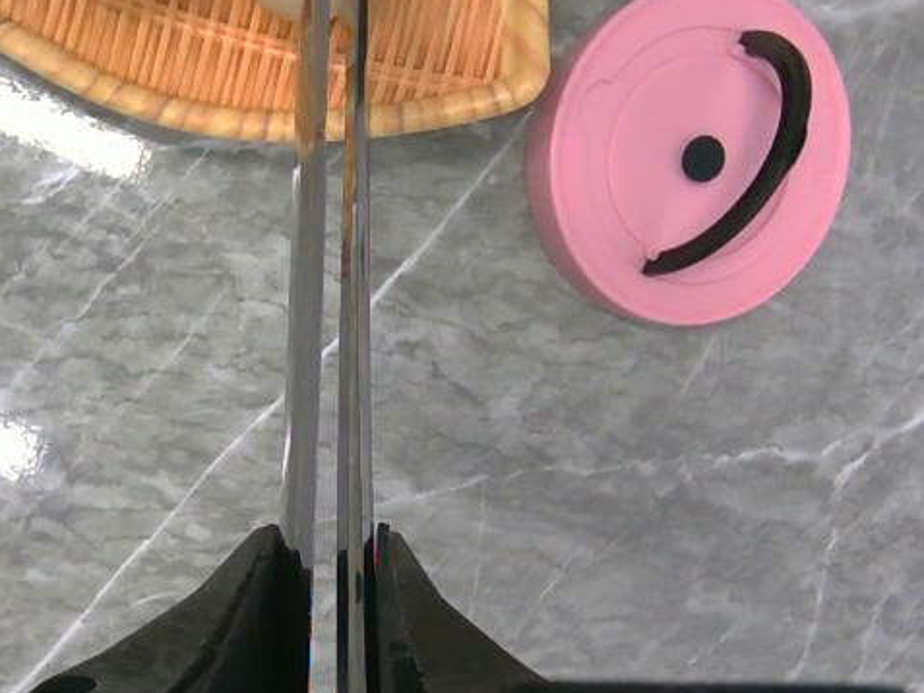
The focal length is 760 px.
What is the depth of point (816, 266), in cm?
31.8
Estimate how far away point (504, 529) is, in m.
0.321
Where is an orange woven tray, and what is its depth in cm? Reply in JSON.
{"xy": [186, 60], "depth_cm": 24.7}
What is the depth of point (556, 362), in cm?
30.8
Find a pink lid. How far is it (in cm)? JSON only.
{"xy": [673, 122], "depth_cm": 27.6}
